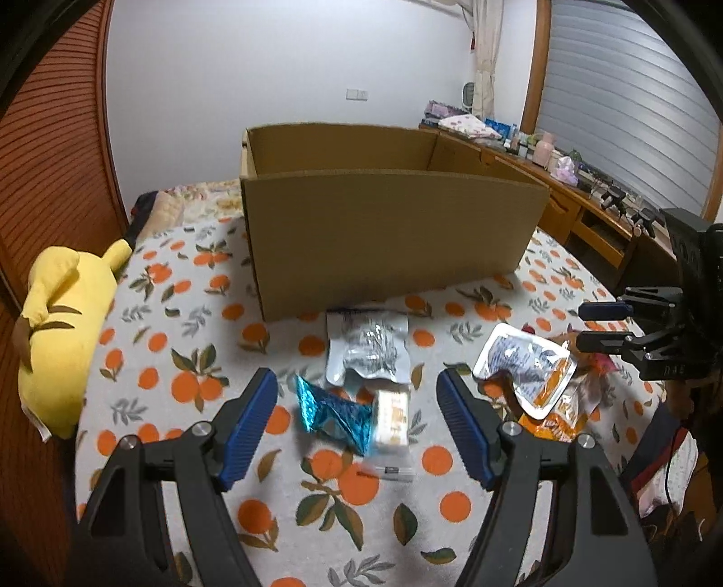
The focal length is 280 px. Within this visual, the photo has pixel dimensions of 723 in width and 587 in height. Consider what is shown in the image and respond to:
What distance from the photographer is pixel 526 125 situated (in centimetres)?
144.0

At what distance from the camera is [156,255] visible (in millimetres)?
278

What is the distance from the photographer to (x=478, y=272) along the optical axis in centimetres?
28.7

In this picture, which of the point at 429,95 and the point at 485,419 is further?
the point at 429,95

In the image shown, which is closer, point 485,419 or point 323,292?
point 485,419

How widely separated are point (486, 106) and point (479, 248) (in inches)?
84.45

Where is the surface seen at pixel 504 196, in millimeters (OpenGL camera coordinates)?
(132, 95, -217)

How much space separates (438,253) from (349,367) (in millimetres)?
131

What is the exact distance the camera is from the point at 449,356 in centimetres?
21.6

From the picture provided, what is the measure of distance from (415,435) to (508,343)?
4.25 inches

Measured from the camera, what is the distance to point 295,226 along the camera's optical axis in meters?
0.17

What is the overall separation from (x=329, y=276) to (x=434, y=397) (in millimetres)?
120

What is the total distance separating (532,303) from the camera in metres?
0.28

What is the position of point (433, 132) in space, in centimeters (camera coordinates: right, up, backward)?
(12.1, 27.3, -38.4)

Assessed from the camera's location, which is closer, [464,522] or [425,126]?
[464,522]

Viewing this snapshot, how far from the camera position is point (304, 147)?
339mm

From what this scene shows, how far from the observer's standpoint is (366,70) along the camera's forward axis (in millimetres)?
1548
